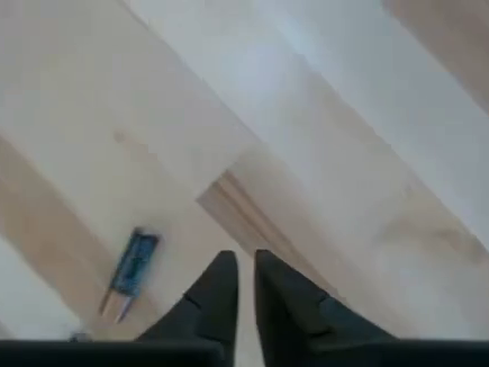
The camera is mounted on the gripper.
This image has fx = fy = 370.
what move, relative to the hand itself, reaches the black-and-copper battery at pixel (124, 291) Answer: 54 mm to the left, 54 mm down and 70 mm forward
